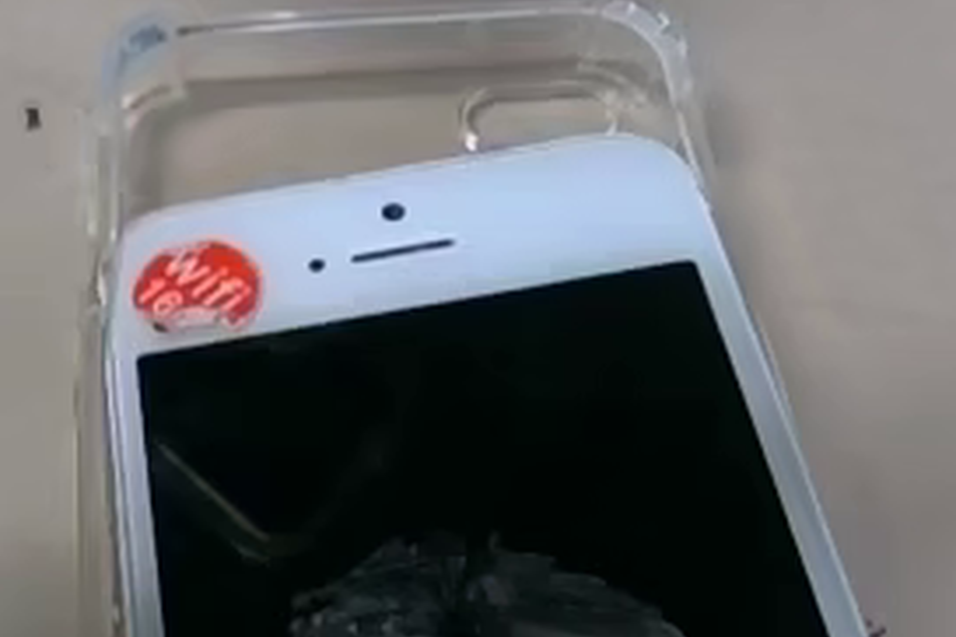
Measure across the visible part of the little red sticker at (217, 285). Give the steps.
Physical size ≈ 1.1 cm
Edges: (138, 285), (260, 285)
Size in pixels = 260 - 138 = 122 px
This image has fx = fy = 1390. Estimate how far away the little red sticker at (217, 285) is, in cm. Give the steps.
Distance from the camera = focal length × physical size / size in pixels = 1390 × 1.1 / 122 = 12.5 cm
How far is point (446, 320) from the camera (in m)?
0.122
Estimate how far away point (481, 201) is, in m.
0.127
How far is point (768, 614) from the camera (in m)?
0.111
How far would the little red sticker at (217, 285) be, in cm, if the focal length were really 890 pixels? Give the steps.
Distance from the camera = focal length × physical size / size in pixels = 890 × 1.1 / 122 = 8.0 cm
